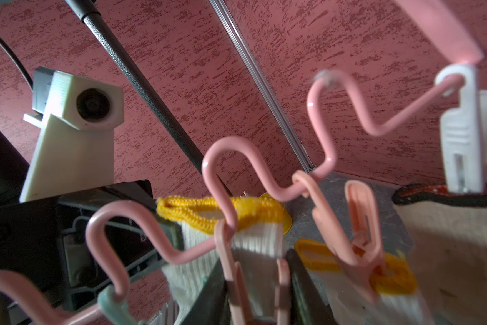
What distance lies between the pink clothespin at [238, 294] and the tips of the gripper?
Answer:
22 mm away.
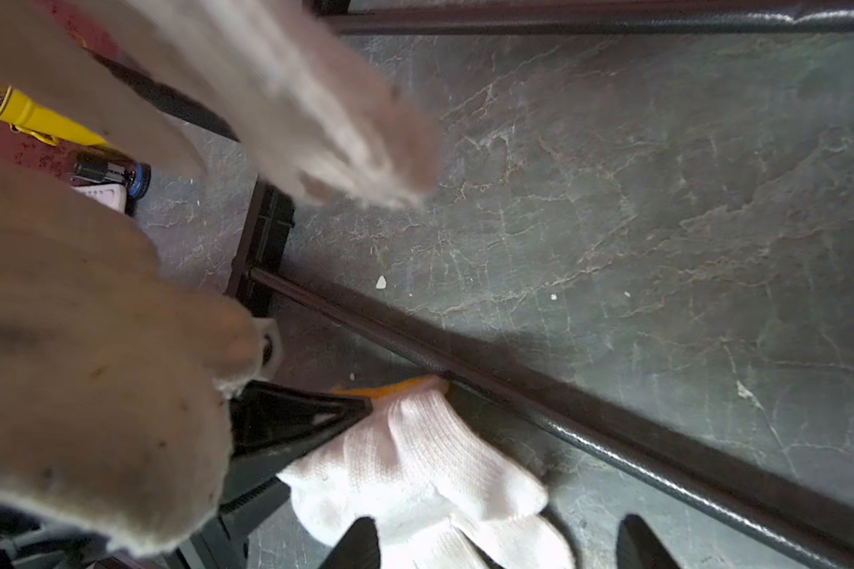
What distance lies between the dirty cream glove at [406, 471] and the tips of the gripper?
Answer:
124 mm away.
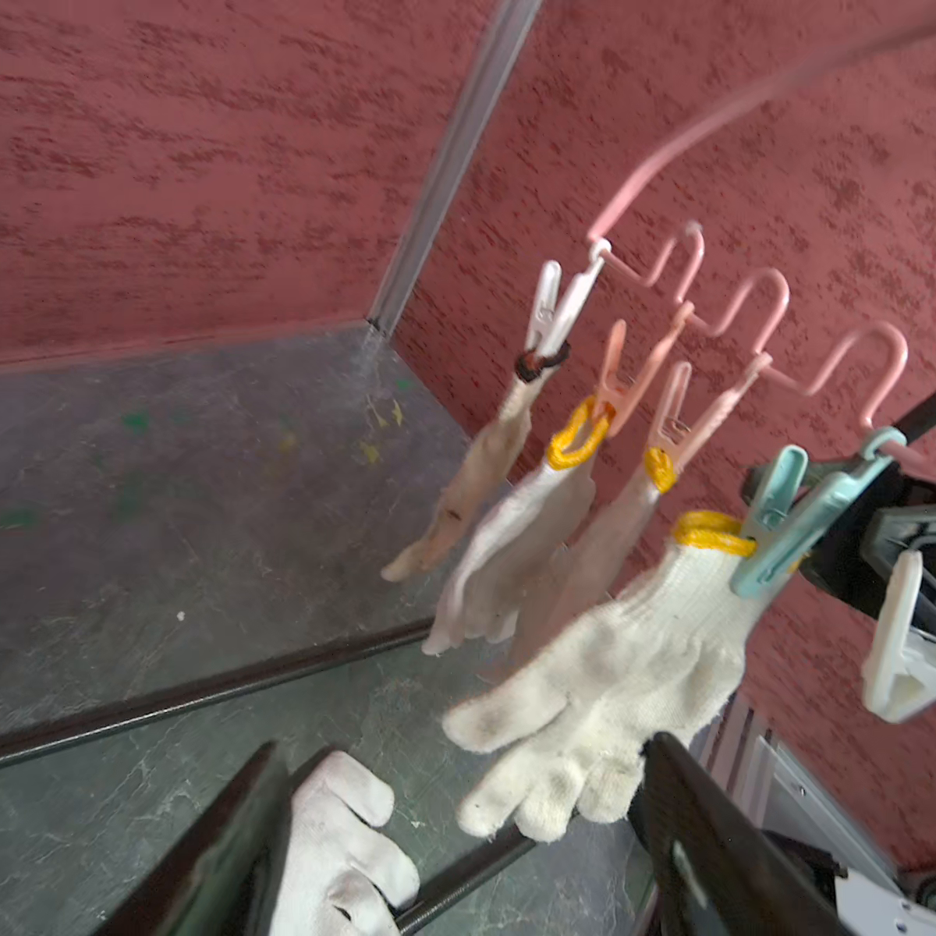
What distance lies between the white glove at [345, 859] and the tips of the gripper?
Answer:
350 mm away.
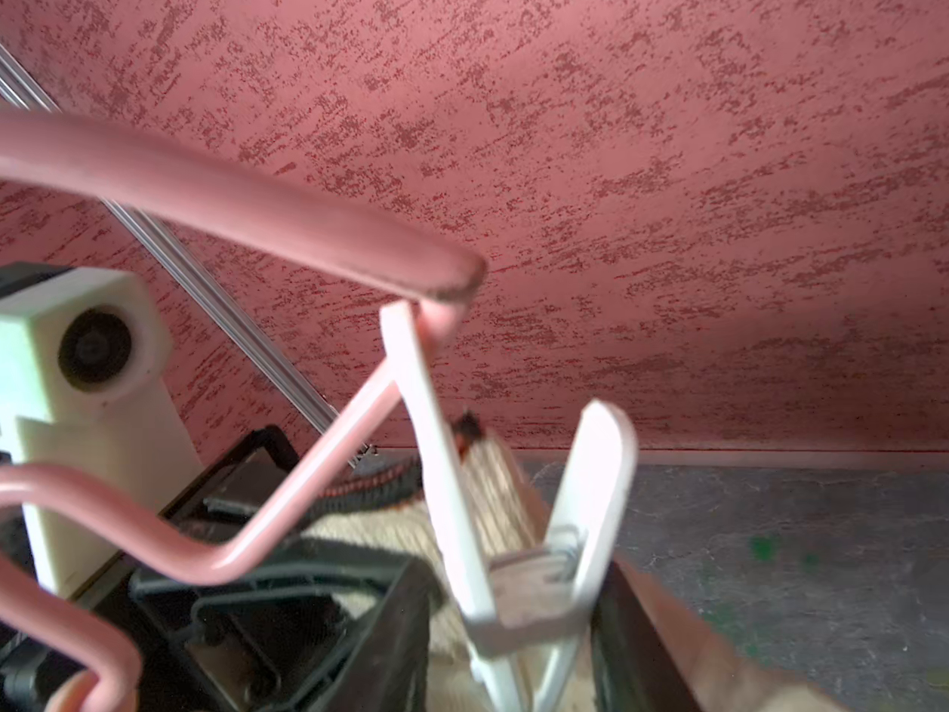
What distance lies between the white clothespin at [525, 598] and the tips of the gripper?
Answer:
17 mm away.
